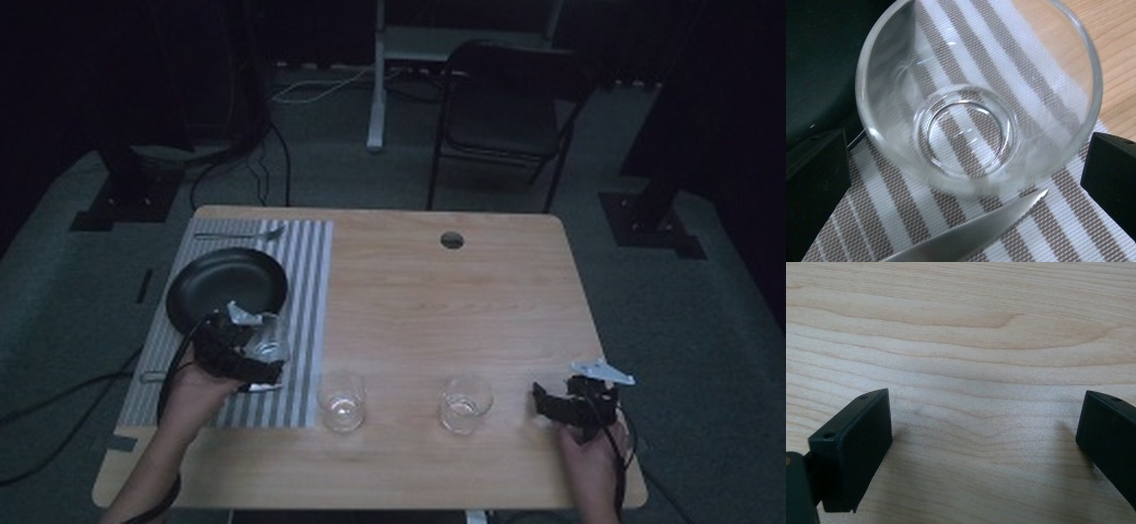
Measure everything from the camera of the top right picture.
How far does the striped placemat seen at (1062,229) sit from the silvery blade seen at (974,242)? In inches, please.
2.0
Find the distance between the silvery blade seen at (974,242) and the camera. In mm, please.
133
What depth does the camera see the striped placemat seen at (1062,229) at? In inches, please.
5.5
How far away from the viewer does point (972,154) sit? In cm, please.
15.0
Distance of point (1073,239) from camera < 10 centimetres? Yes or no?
no
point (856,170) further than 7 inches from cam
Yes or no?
no
